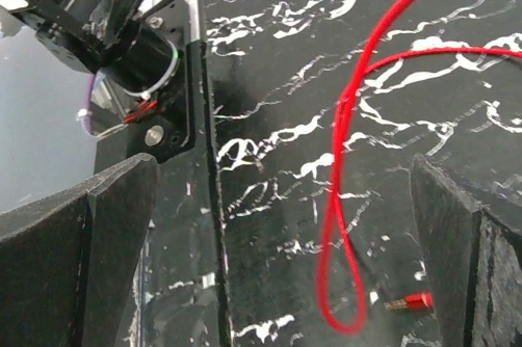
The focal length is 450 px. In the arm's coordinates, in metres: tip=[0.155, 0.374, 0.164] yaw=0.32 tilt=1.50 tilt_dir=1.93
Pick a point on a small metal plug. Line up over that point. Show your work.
Small metal plug: pixel (411, 302)
Spot straight below the gripper: (400, 275)
Error right in the picture: about 0.004 m
Error up in the picture: about -0.016 m
Picture right, in the arm's axes = (cos(yaw), sin(yaw)) = (cos(0.32), sin(0.32)) = (0.949, 0.315)
Picture up, in the arm's axes = (-sin(yaw), cos(yaw)) = (-0.315, 0.949)
Move = error right * picture right + error up * picture up = 0.004 * (0.949, 0.315) + (-0.016) * (-0.315, 0.949) = (0.009, -0.014) m
Target = tip + move = (0.155, 0.374) + (0.009, -0.014) = (0.164, 0.360) m
Distance to move = sqrt(0.009^2 + (-0.014)^2) = 0.017 m
Lined up to begin with (within 0.02 m)? 0.017 < 0.02, so yes
